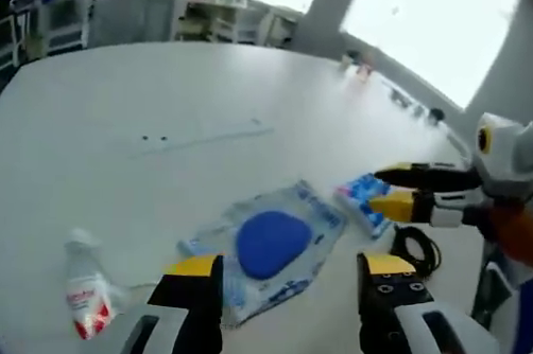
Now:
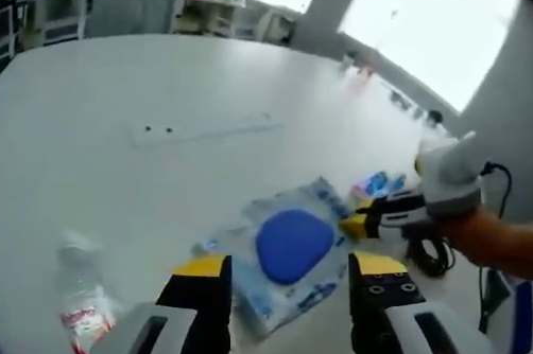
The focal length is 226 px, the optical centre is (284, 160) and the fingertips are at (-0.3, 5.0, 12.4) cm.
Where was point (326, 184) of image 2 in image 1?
[307, 187]
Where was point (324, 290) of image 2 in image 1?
[296, 287]
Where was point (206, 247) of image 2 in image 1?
[189, 244]
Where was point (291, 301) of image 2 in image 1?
[263, 295]
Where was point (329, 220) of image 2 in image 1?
[308, 221]
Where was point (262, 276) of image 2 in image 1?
[239, 271]
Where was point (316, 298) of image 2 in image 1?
[288, 293]
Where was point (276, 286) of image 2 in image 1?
[251, 281]
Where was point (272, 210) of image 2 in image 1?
[251, 211]
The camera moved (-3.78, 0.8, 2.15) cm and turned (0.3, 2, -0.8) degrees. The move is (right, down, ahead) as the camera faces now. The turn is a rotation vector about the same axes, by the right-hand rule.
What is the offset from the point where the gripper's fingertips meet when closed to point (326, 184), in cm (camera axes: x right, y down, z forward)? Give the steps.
Same point in image 1: (307, 187)
Lens distortion: small
Without the rotation = (307, 187) rotated by (-0.3, -2, 0.8) degrees = (299, 188)
Disparity in x = 299 - 326 = -27 px
Pixels from centre = 299 - 284 = 15 px
Depth = (focal length * move right - pixels from centre * move ahead) / disparity = (226 * (-3.78) - 15 * 2.15) / (-27) = (-854.28 - 32.25) / (-27) = -886.53 / (-27) = 32.8 cm
Right of the camera ~ 6.2 cm
Down from the camera ~ 3.6 cm
Offset = (right, down, depth) - fingertips = (6.2, 3.6, 32.8) - (-0.3, 5.0, 12.4) = (6.5, -1.4, 20.4) cm
Between the fingers? no
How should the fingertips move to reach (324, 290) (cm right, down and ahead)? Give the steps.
Same point in image 1: (296, 287)
Lens distortion: too large to triangulate
Estimated depth ~ 21.0 cm
Right of the camera ~ 4.3 cm
Down from the camera ~ 13.9 cm
Offset = (right, down, depth) - fingertips = (4.3, 13.9, 21.0) - (-0.3, 5.0, 12.4) = (4.6, 8.9, 8.6) cm
Between the fingers? no
